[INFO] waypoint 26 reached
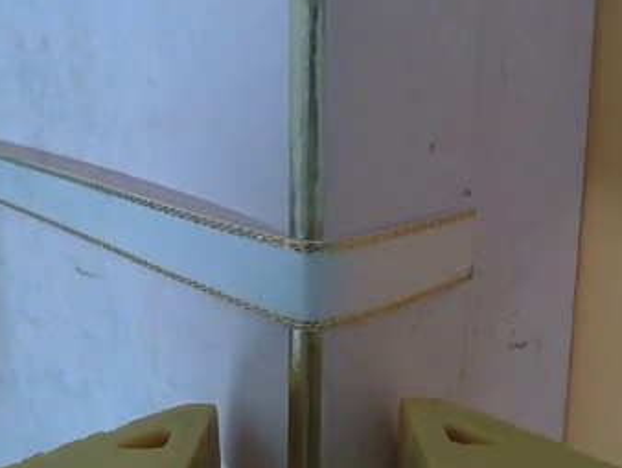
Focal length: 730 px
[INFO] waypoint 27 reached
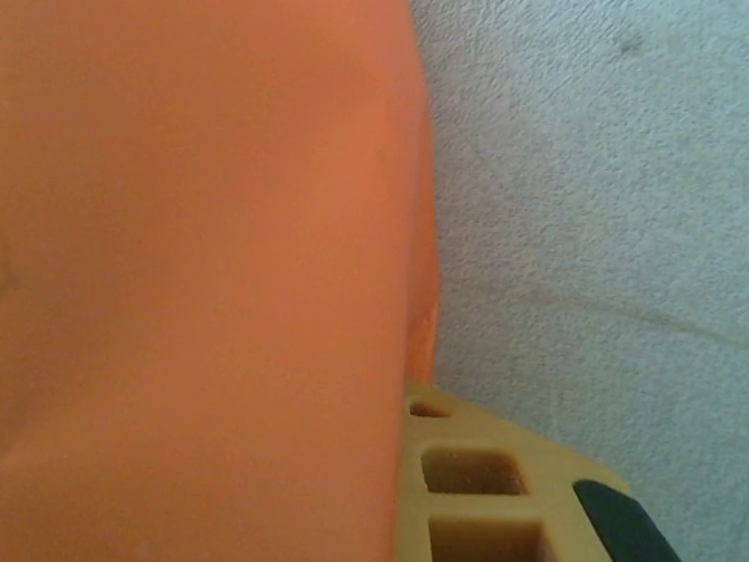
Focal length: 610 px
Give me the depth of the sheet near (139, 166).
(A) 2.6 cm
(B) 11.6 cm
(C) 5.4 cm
(C)
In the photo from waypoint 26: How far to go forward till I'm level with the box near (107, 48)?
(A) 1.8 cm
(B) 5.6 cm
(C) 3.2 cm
(C)
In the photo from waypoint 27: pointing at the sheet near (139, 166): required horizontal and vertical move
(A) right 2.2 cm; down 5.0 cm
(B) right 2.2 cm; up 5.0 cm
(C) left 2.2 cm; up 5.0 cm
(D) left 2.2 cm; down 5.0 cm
(C)
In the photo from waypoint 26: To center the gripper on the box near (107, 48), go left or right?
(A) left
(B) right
(A)
